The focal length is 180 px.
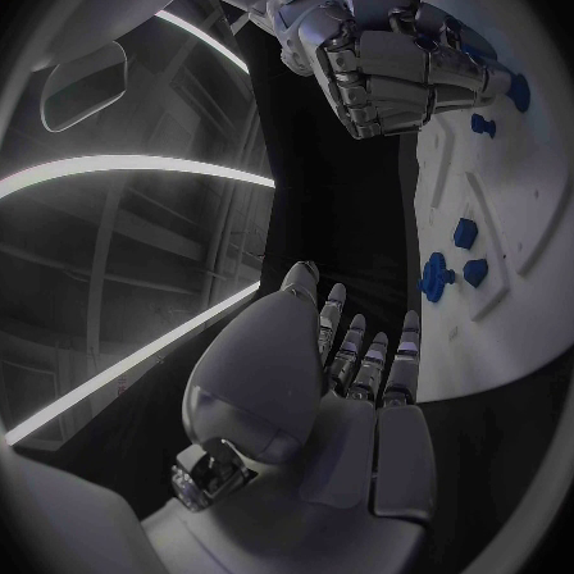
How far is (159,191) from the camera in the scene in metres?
1.649

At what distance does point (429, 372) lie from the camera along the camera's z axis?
185mm

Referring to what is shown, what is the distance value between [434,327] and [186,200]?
2.544 metres

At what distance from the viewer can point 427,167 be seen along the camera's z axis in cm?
21.0

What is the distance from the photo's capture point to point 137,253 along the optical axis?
1608 millimetres

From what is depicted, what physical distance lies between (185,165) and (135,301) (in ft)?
4.866

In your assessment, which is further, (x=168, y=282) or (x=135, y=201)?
(x=168, y=282)

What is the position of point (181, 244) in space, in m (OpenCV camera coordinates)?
(-1.397, -0.449, 2.024)

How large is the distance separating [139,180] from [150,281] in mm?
1007

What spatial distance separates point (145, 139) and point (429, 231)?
2.604 meters

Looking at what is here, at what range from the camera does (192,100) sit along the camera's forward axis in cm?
167.8

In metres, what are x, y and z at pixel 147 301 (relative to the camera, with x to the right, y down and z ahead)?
(-1.808, 0.167, 1.840)

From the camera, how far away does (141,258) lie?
65.41 inches

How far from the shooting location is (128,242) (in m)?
1.490

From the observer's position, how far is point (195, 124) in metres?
1.842

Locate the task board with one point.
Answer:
(537,228)
